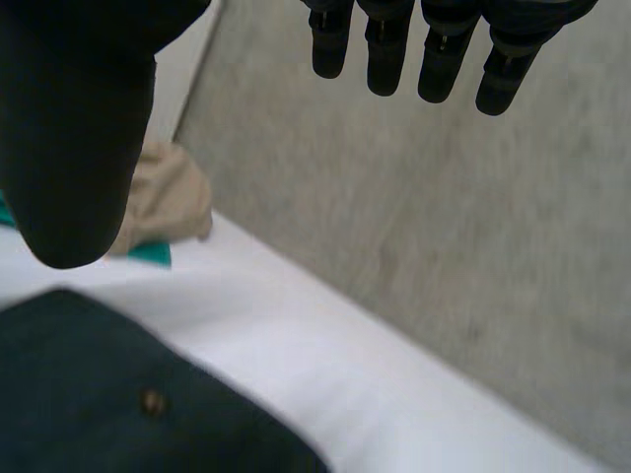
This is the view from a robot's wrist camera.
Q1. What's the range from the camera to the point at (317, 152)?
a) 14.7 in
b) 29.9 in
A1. b

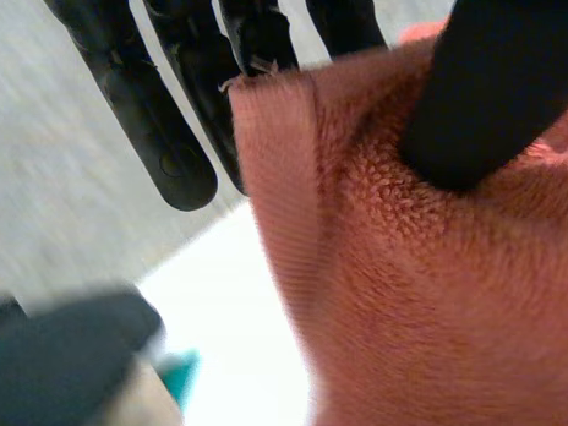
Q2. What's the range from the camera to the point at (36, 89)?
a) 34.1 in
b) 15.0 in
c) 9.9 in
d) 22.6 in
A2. d

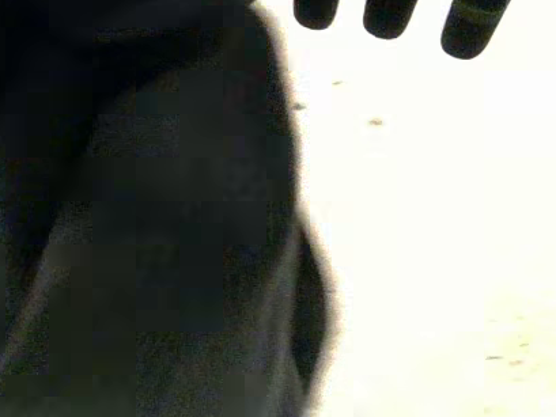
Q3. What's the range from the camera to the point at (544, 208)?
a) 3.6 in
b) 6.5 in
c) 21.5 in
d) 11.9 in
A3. c

